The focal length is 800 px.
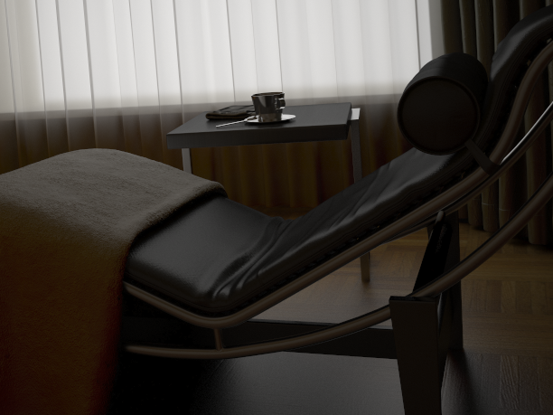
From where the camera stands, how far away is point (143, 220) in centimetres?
164

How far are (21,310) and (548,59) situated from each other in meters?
1.06

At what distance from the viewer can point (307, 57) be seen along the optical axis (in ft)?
10.3

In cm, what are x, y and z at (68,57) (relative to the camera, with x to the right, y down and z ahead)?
(-93, -66, 344)

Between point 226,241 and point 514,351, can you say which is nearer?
point 226,241

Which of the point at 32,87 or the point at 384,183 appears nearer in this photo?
the point at 384,183

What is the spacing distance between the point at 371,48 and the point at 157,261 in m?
1.79

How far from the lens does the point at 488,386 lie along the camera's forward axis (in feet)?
5.95

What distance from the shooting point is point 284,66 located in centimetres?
318

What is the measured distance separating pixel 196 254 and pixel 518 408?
709 millimetres

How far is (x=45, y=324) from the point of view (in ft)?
5.12

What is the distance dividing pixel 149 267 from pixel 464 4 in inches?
68.7

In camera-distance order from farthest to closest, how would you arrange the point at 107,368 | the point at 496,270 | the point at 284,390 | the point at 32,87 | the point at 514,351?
the point at 32,87, the point at 496,270, the point at 514,351, the point at 284,390, the point at 107,368

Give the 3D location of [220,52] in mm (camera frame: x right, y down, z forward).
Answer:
(-228, -639, 3268)

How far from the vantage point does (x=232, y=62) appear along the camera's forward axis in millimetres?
3243

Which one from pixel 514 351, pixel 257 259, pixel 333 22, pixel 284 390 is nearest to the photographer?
pixel 257 259

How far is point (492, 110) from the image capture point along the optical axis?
128cm

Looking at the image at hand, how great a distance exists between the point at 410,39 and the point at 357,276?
3.39 feet

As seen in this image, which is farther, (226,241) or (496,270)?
(496,270)

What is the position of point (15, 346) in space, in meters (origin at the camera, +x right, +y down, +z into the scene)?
(-0.51, 0.27, 1.59)

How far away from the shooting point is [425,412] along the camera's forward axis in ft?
4.56

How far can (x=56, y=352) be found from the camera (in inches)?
61.4

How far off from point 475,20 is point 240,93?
1.00 m
